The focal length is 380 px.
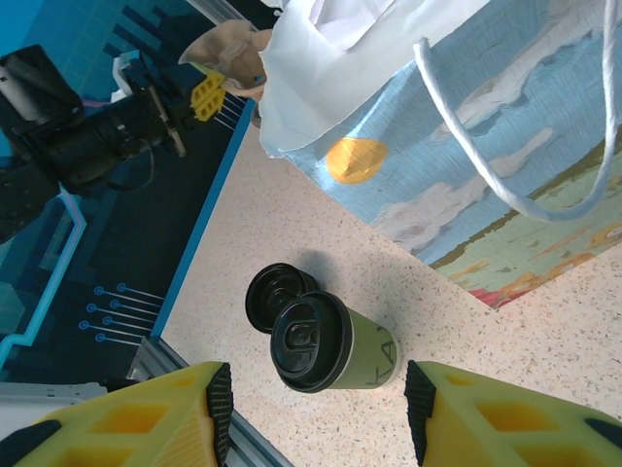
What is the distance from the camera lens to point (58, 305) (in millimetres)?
727

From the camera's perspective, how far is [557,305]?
0.309 metres

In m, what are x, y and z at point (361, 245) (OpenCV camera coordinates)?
(0.062, 0.010, 0.484)

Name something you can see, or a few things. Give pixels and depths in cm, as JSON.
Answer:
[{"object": "paper bag", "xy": [505, 146], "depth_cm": 19.3}, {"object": "coffee cup", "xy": [335, 344], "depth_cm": 31.0}]

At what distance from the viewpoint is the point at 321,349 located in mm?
304

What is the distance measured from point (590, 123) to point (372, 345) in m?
0.233

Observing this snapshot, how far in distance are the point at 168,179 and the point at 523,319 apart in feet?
2.430

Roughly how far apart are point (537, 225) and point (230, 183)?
65.4 cm

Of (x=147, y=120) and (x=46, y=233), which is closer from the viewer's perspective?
(x=147, y=120)

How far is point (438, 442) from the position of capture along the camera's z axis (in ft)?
0.233

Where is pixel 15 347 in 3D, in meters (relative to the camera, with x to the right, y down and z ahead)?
(-0.546, 0.202, 0.691)

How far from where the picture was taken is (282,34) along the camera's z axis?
0.240 metres

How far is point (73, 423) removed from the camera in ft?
0.206

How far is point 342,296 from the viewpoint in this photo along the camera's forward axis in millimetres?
476

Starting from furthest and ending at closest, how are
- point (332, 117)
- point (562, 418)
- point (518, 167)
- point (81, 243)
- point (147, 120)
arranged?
point (81, 243)
point (147, 120)
point (332, 117)
point (518, 167)
point (562, 418)

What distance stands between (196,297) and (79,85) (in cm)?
45.5

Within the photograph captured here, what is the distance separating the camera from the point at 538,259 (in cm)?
28.6

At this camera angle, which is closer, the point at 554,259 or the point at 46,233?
the point at 554,259
